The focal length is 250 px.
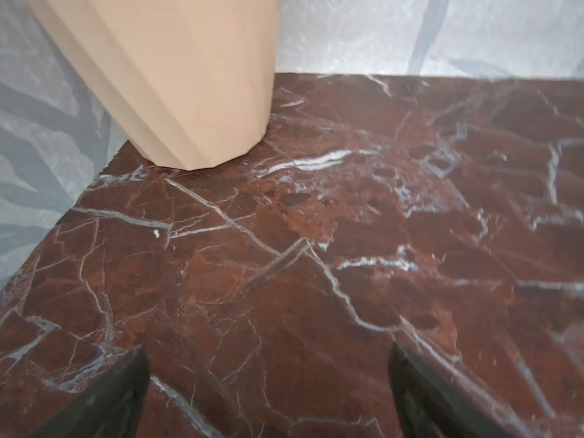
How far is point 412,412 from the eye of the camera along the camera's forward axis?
0.283 ft

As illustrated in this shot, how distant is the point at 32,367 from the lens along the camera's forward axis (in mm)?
137

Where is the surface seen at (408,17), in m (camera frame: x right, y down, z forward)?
(0.153, -0.252, 0.344)

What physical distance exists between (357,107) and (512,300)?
233 millimetres

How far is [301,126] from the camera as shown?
0.288 m

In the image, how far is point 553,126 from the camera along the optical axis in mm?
282

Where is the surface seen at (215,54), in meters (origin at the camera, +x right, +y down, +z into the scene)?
(-0.053, -0.106, 0.163)

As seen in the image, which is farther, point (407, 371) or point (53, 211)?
point (53, 211)

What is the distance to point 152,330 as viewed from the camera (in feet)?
0.500

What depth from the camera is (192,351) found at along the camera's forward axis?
0.147 m

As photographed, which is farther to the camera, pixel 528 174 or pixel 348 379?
pixel 528 174

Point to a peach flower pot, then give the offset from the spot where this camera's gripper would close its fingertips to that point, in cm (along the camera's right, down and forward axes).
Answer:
(184, 76), offset (-6.5, -14.3, 6.7)

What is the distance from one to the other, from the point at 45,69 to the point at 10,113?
0.193 feet

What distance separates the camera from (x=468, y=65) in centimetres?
37.7

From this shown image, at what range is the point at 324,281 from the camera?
176mm

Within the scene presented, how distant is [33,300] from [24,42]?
23.4cm

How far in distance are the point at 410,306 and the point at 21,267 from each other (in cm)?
29.3
